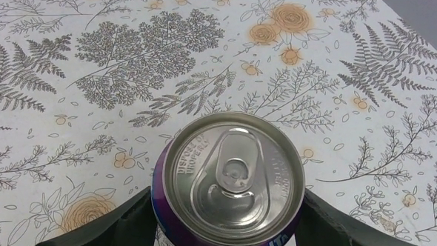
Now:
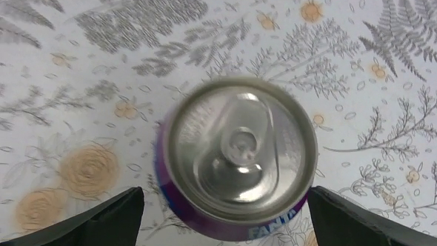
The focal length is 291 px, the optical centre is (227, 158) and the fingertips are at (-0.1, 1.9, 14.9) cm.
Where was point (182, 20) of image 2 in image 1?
[173, 75]
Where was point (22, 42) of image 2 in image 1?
[28, 108]
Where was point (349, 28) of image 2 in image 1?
[327, 67]
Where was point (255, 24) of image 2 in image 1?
[240, 72]
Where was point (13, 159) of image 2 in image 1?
[17, 216]
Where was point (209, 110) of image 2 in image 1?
[204, 143]
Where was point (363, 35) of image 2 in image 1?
[341, 73]
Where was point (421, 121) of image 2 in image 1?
[409, 145]
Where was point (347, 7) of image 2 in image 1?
[324, 49]
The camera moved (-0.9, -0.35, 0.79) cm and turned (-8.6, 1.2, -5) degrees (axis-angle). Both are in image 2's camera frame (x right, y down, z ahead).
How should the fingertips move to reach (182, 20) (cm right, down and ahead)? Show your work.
Match in image 1: (173, 75)
Lens distortion: small
With the camera's turn undone = (173, 75) rotated by (8.6, -1.2, 5) degrees = (173, 20)
Disparity in x = 173 − 182 = -9 px, too small to triangulate
Depth ≈ 24.8 cm
Right of the camera ≈ -3.9 cm
Down from the camera ≈ -11.9 cm
Offset = (right, down, depth) − fingertips = (-3.9, -11.9, 24.8) − (-0.1, 1.9, 14.9) = (-3.8, -13.8, 9.9) cm
Between the fingers? no
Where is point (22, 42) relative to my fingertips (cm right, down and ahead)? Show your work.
Match in image 1: (28, 108)
Lens distortion: small
With the camera's turn undone = (28, 108) rotated by (8.6, -1.2, 5) degrees = (17, 42)
Disparity in x = 17 − 22 = -5 px, too small to triangulate
Depth ≈ 22.5 cm
Right of the camera ≈ -16.1 cm
Down from the camera ≈ -9.1 cm
Offset = (right, down, depth) − fingertips = (-16.1, -9.1, 22.5) − (-0.1, 1.9, 14.9) = (-16.0, -11.0, 7.6) cm
Between the fingers? no
